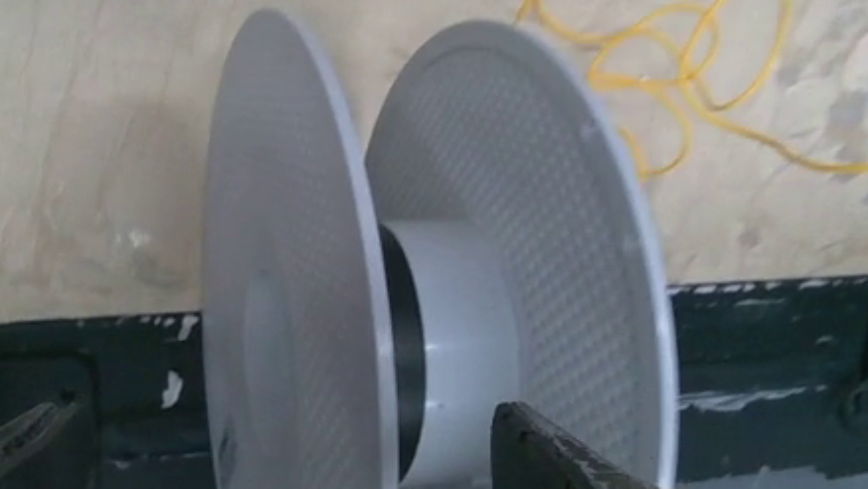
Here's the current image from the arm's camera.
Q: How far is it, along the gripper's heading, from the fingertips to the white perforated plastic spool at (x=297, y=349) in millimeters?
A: about 43 millimetres
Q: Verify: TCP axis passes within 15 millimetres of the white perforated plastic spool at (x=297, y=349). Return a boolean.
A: false
